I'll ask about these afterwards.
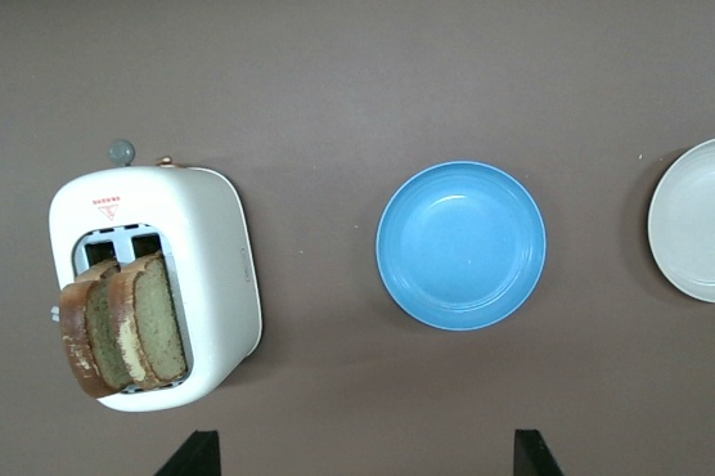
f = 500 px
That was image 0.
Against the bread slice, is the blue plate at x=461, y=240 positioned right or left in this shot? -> Right.
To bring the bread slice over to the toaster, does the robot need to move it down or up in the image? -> Up.
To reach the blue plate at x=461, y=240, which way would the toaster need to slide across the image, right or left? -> Right.
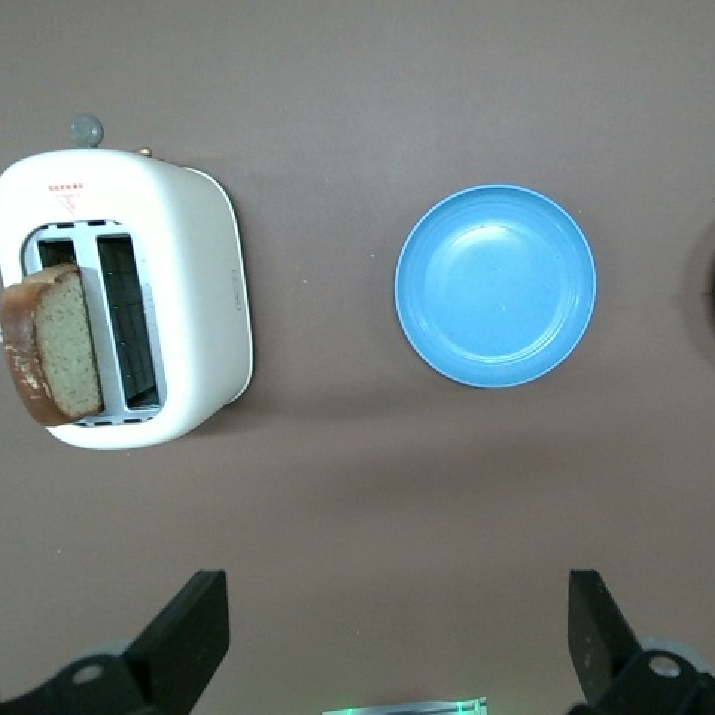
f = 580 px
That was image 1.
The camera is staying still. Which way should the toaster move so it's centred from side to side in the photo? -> Right.
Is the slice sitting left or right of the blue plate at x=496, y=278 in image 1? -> Left.
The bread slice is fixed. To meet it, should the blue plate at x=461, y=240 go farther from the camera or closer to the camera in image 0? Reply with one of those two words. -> Closer.
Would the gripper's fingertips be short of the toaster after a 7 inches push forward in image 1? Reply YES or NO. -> YES.
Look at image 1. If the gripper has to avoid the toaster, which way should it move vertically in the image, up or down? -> Down.
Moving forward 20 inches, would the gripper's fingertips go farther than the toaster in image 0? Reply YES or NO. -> YES.
